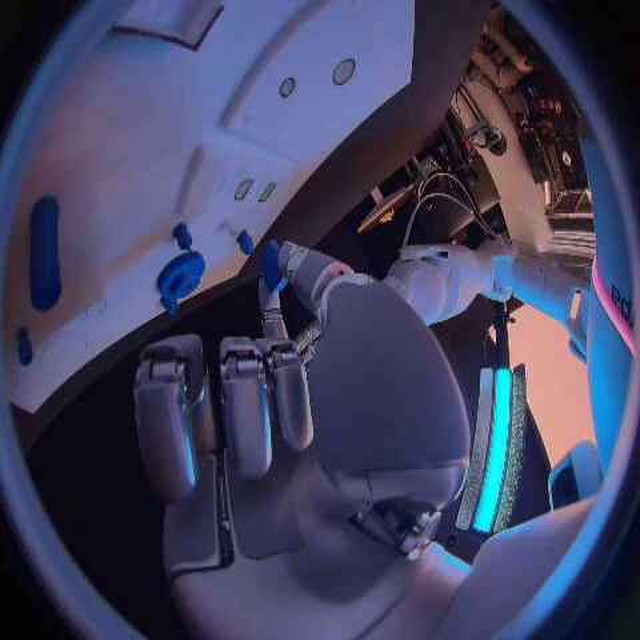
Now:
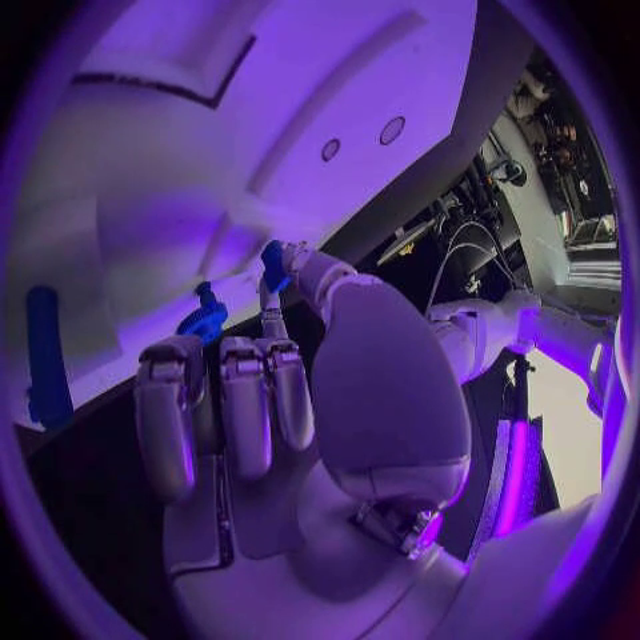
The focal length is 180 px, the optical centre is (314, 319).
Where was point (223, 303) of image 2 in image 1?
[200, 251]
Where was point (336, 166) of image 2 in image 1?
[295, 104]
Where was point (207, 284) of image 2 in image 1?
[183, 227]
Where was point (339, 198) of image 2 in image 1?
[303, 138]
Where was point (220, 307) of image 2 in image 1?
[197, 255]
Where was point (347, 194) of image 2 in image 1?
[311, 135]
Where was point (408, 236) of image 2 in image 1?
[387, 202]
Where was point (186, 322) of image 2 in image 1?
[166, 269]
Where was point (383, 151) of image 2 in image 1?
[338, 92]
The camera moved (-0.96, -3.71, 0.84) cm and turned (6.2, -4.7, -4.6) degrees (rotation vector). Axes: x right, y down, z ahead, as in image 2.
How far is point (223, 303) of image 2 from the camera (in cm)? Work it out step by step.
In image 1: (200, 251)
Lens distortion: too large to triangulate
Estimated depth ≈ 19.2 cm
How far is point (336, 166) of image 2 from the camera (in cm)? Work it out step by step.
In image 1: (295, 104)
Lens distortion: too large to triangulate
Estimated depth ≈ 10.2 cm
